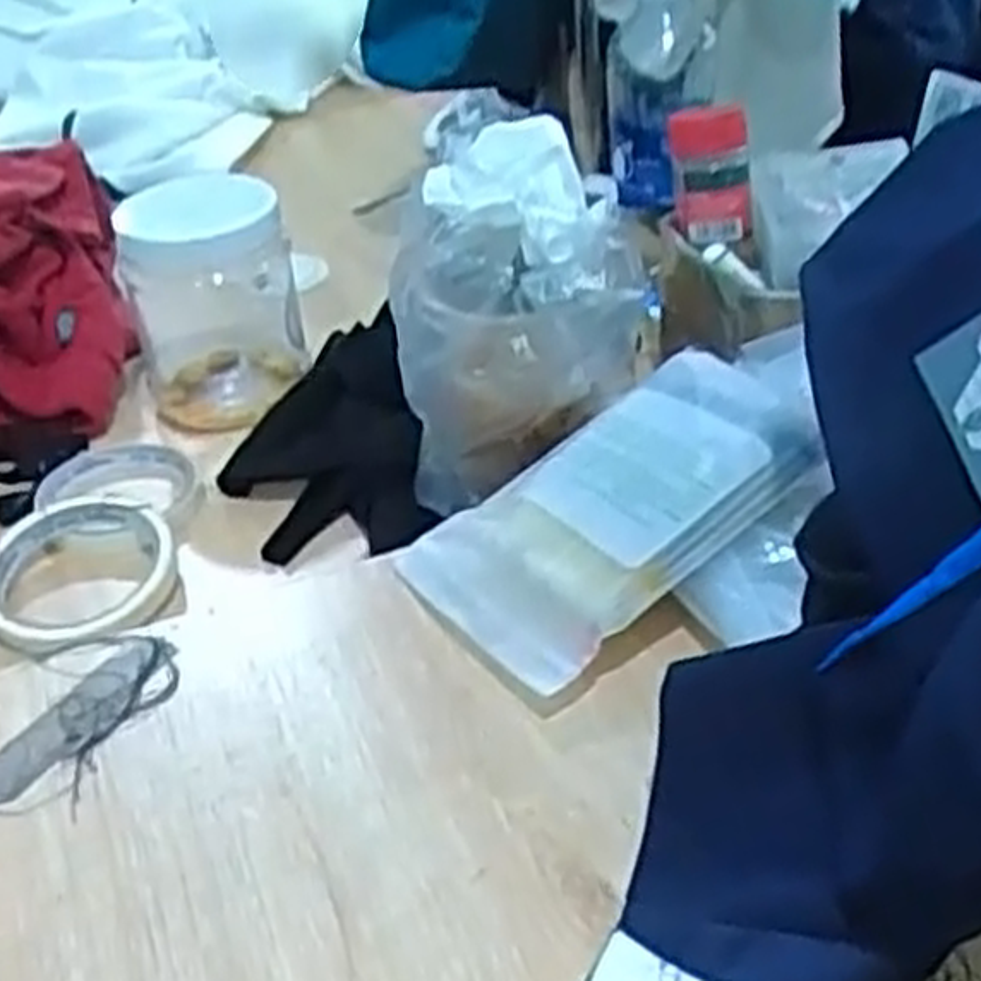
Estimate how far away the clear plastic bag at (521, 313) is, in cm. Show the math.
Endpoints: (459, 121), (508, 481)
Real size ≈ 16.4 cm
Size in pixels = √((508 - 459)² + (481 - 121)²) = 363 px
Focal length ≈ 1340 px
Depth = focal length · real size / size in pixels = 1340 · 16.4 / 363 = 60.5 cm
